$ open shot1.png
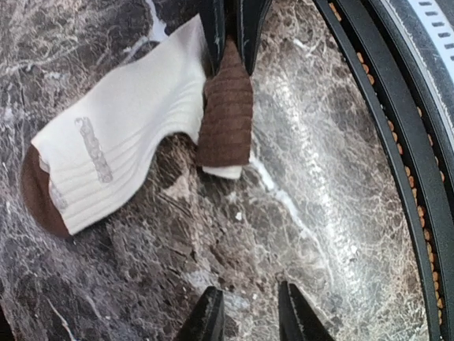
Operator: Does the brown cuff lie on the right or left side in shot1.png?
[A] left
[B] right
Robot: [A] left
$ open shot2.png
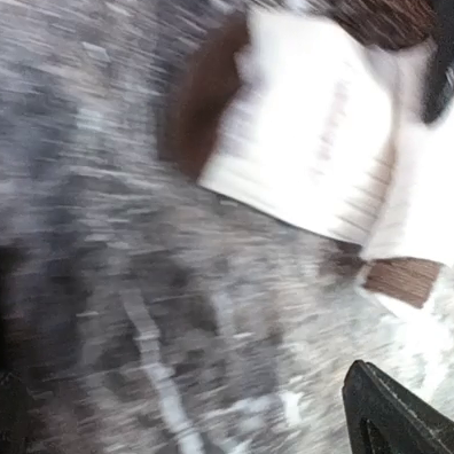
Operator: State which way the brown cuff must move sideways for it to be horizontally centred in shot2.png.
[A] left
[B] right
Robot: [A] left
